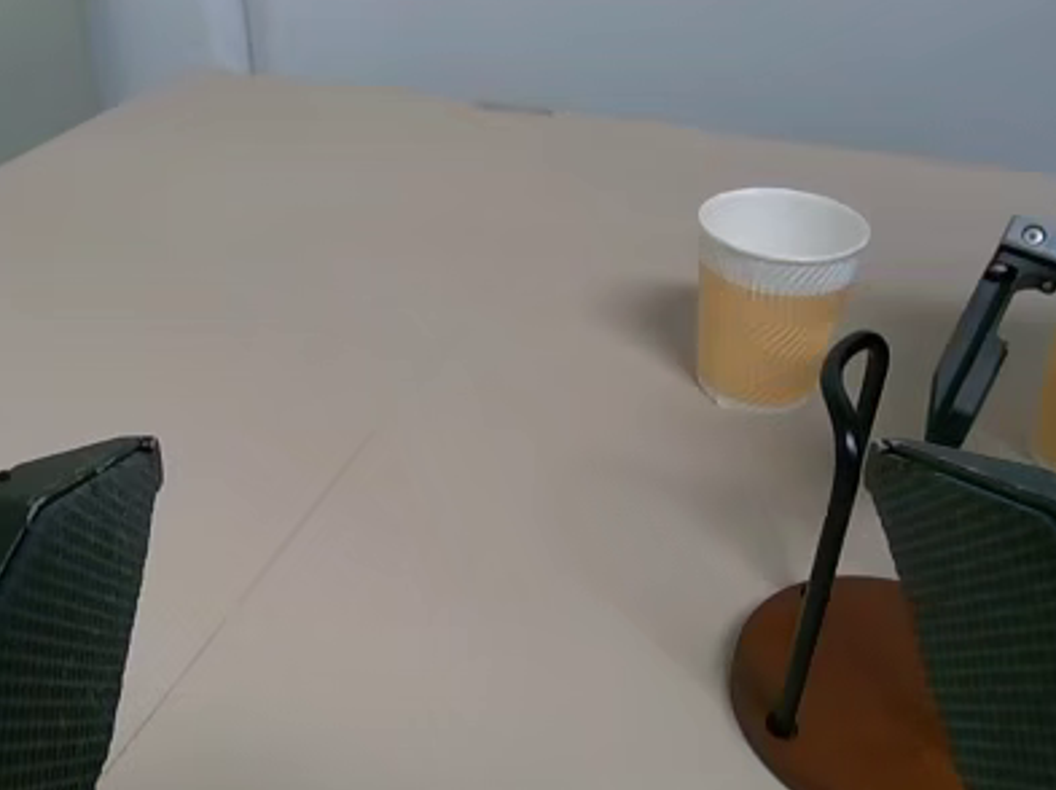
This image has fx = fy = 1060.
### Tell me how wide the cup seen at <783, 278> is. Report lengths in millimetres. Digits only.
57

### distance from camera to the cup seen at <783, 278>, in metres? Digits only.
0.414

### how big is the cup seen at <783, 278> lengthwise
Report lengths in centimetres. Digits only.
9.5

